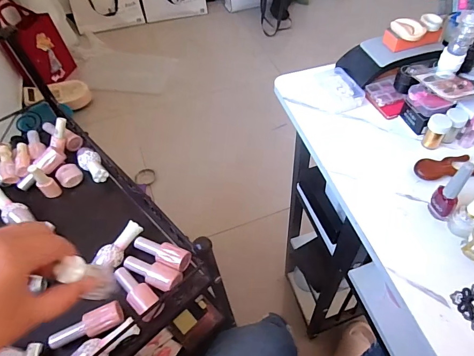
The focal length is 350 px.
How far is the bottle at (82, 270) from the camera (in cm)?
34.2
